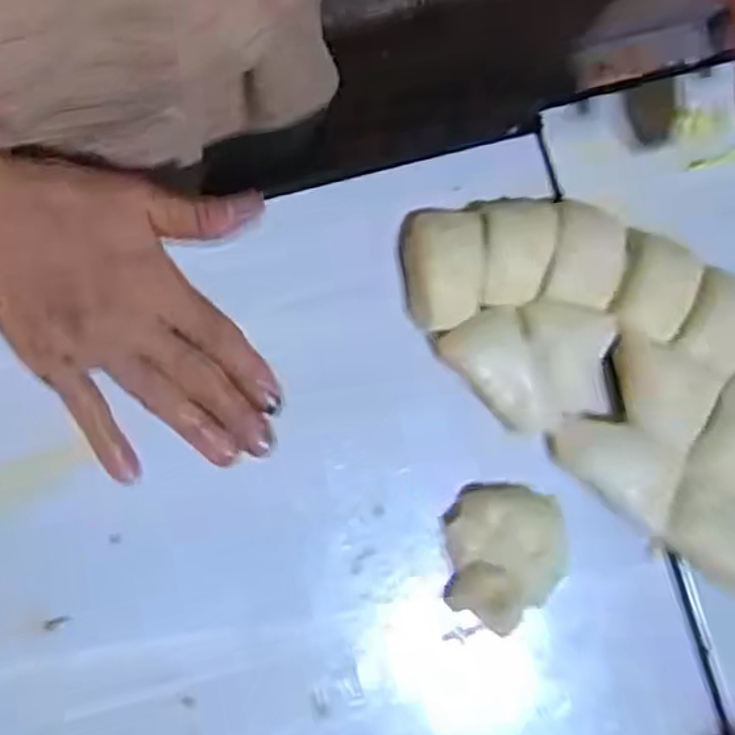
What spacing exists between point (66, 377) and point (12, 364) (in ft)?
0.39

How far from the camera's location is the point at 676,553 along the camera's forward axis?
398 millimetres

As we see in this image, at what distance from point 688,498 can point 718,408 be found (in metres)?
0.04

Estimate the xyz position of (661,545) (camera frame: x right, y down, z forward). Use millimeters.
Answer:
(125, 77, 399)

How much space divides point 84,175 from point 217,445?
0.14 m

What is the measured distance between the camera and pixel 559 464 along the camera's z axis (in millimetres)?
391

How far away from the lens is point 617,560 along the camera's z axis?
393 mm

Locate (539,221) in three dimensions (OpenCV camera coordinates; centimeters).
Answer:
(7.3, -7.0, 37.7)

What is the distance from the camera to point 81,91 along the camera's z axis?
34.4 centimetres

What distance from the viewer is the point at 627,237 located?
389 millimetres

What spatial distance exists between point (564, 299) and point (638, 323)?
0.119 ft

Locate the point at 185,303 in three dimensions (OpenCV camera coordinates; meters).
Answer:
(-0.085, -0.031, 0.340)

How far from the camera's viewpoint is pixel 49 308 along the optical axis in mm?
313

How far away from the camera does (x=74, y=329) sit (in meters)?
0.32

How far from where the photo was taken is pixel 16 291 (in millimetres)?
309

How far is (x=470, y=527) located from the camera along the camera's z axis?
0.38 meters
